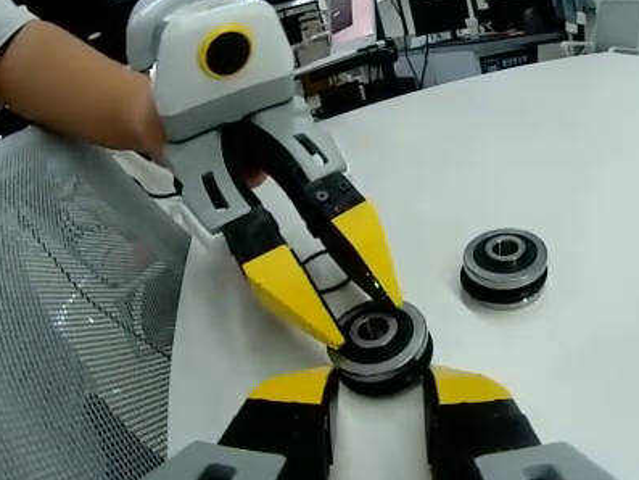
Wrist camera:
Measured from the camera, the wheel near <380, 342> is 125 mm away.
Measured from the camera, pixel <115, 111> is 227 mm away.
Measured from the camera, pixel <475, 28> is 1872 mm away.
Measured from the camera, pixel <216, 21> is 127 mm away.
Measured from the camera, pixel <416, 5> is 1977 mm away.
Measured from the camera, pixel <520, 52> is 1619 mm away.
